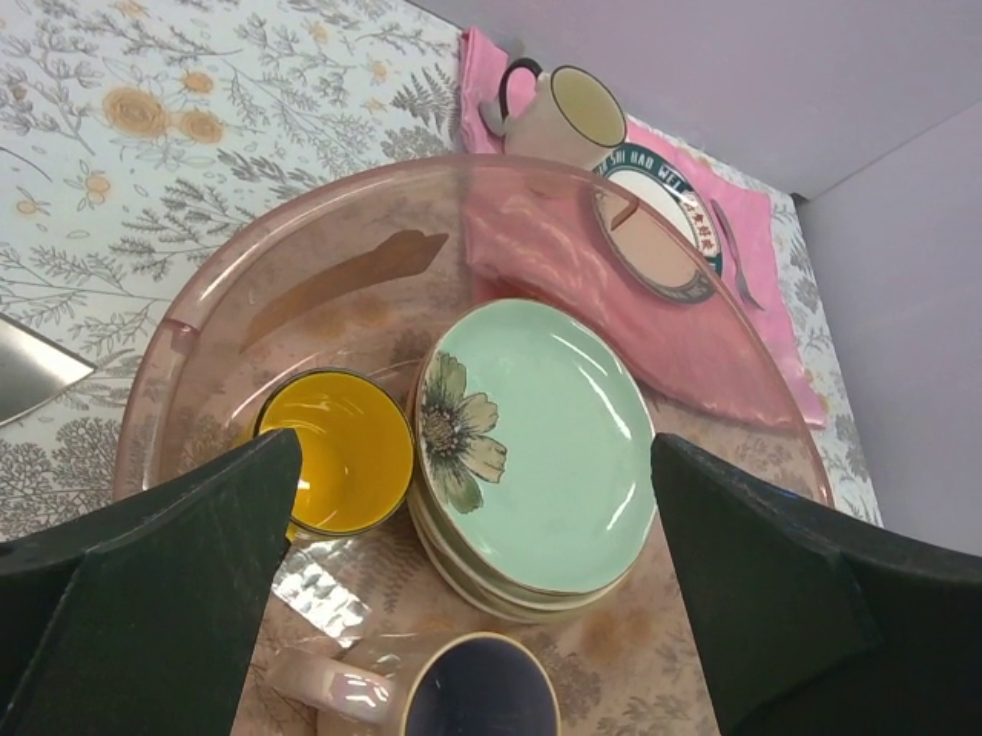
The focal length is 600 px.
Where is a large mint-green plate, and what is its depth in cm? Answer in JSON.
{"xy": [533, 422], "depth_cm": 41.0}
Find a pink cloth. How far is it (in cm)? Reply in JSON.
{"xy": [738, 399], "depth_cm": 61.7}
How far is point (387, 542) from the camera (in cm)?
39.8
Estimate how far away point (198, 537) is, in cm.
9.8
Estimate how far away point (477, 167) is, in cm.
33.2
